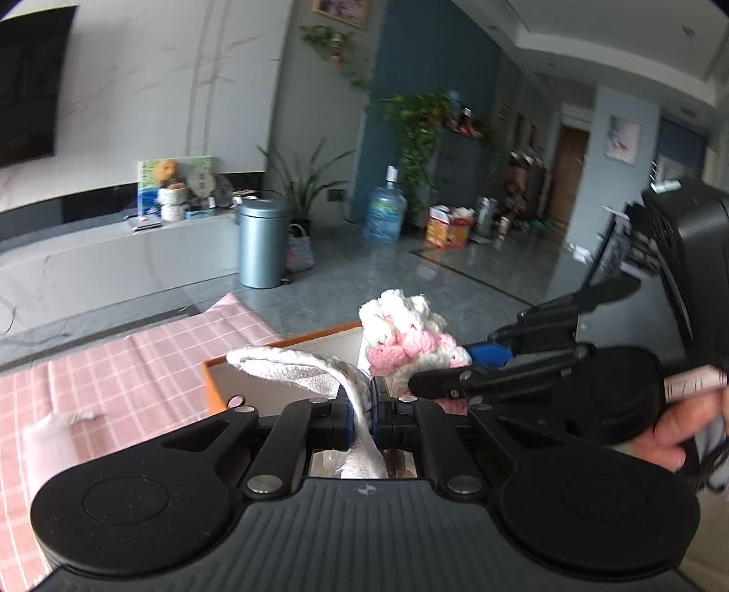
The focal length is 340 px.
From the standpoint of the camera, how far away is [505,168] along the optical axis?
3.977 m

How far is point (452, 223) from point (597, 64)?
263.4 centimetres

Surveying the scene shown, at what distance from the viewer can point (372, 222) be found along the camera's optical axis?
8.071ft

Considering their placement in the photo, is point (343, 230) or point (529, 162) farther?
point (529, 162)

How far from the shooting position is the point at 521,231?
13.415 feet

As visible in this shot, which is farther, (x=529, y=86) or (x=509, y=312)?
(x=529, y=86)

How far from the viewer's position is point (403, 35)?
1967mm

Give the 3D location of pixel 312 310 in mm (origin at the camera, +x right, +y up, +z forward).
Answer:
(-236, -30, 1482)

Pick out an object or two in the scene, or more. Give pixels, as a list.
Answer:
- clear plastic bag (54, 437)

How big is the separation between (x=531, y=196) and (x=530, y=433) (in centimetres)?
537.2

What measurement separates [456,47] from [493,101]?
1014mm

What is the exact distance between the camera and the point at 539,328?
0.597 ft

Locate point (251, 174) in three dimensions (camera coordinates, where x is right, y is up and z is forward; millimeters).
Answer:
(-642, 724, 1728)

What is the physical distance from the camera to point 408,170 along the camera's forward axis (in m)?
2.500

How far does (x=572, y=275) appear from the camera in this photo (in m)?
2.779

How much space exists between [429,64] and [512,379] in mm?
2980

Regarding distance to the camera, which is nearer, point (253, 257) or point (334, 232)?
point (253, 257)

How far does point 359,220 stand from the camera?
254.5 cm
